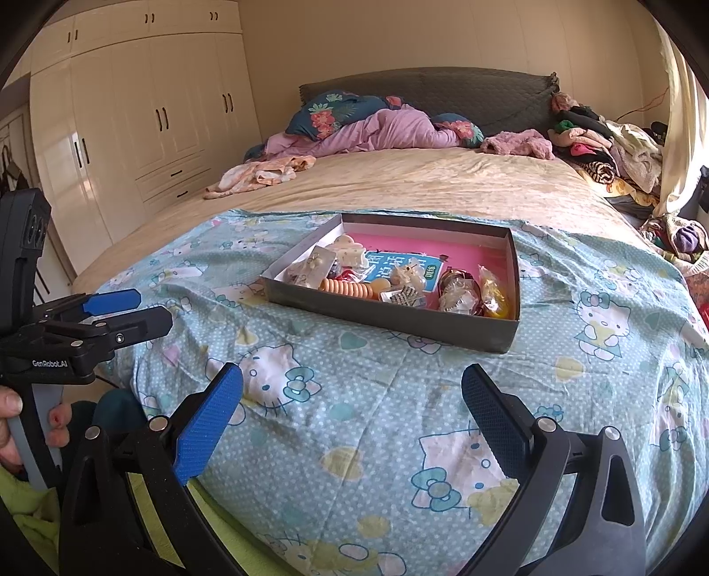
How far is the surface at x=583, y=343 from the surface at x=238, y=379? Around 0.309 meters.
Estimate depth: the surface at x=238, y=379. Around 0.106 meters.
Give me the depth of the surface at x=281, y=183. Around 1.005 meters.
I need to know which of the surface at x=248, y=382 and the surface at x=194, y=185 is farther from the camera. The surface at x=194, y=185.
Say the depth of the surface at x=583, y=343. Around 0.205 meters.
